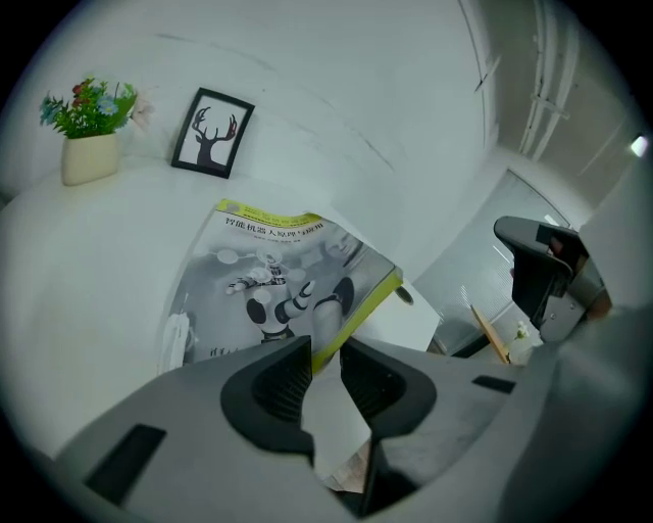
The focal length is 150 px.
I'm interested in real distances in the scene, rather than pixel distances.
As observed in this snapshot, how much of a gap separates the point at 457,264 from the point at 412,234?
3.112ft

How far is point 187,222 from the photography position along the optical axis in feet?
0.56

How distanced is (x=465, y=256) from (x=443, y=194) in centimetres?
100.1

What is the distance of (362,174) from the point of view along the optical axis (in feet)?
2.10

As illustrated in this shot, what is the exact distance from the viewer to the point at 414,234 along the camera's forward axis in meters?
1.50

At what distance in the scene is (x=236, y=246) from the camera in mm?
166

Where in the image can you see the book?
[277,280]

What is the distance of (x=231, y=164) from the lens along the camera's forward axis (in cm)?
32.3

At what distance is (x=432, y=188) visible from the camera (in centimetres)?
103.5

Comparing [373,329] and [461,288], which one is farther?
[461,288]

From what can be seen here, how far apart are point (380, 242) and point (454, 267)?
1422 mm

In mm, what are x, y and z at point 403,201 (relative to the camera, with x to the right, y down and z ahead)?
(545, -419, 966)

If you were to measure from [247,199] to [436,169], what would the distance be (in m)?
1.26

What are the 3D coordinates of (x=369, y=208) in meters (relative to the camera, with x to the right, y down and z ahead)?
(0.256, -0.304, 0.839)

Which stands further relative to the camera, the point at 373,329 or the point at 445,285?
the point at 445,285

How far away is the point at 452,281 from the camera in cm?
174.0

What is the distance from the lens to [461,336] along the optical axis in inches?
63.37

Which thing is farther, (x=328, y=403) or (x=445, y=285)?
(x=445, y=285)
